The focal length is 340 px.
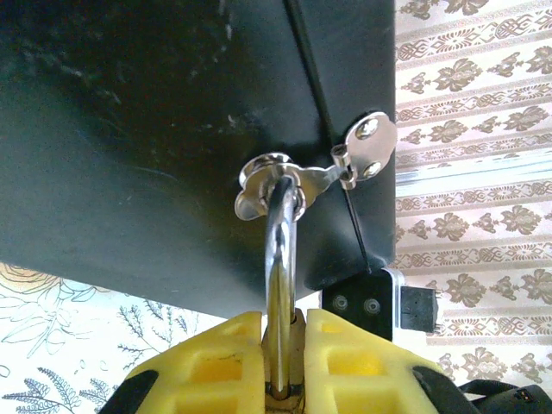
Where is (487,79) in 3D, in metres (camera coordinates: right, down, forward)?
(0.351, -0.215, 0.559)

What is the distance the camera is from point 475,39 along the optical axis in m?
0.495

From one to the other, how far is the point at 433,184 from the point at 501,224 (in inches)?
6.43

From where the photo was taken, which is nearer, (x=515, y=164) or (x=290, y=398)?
(x=290, y=398)

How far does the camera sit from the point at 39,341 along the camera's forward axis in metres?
0.134

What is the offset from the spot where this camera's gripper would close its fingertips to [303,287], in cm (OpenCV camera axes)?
(1.1, 0.8, 8.4)

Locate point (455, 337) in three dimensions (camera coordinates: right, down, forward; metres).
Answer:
(0.341, 0.251, 0.641)

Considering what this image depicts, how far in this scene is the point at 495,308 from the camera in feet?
2.115

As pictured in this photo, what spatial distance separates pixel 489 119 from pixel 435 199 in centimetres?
21.2

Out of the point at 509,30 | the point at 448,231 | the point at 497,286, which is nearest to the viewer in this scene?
the point at 509,30

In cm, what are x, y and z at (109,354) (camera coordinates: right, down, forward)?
(-8.5, 7.4, 16.7)

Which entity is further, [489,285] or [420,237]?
[420,237]

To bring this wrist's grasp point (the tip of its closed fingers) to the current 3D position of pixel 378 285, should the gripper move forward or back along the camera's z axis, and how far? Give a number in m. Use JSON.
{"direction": "forward", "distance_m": 0.085}

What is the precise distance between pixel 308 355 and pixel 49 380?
0.128 meters

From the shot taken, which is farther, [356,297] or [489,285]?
[489,285]

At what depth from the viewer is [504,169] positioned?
29.55 inches

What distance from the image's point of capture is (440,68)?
1.780 ft

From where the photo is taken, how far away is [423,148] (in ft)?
2.366

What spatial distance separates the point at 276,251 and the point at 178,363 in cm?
2.9

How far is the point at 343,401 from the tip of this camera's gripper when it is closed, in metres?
0.037

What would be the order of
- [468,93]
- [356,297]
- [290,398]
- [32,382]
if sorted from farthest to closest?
[468,93] → [356,297] → [32,382] → [290,398]

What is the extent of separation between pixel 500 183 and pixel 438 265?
9.59 inches

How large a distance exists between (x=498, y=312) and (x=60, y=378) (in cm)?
72.9

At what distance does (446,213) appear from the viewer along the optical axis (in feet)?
2.493

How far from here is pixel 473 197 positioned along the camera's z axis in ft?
2.485

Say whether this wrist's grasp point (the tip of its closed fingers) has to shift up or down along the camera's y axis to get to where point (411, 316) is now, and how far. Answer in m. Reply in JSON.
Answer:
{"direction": "down", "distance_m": 0.023}

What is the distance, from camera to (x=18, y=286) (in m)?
0.129
